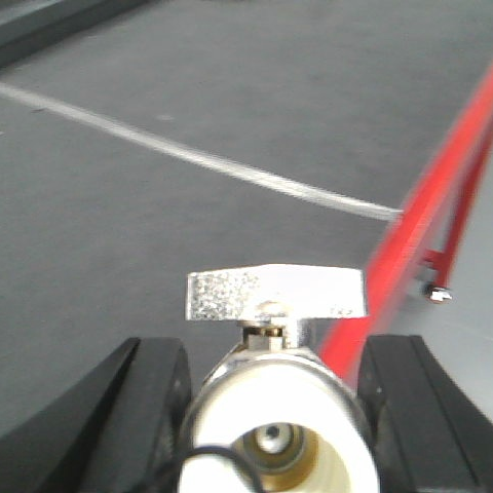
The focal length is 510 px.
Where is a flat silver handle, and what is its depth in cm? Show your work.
Pixel: (275, 293)
Opposite edges: (187, 293), (364, 293)
Size in the image = 364 − 187 = 177 px
Physical size ≈ 4.4 cm
Distance from the camera = focal length × physical size ÷ size in the image = 510 × 4.4 ÷ 177 = 12.7 cm
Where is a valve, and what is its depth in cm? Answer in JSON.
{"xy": [275, 421], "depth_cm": 9.4}
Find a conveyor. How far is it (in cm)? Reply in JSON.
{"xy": [104, 216], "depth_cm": 65.4}
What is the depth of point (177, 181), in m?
0.707
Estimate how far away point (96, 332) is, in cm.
51.1
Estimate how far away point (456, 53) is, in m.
0.937
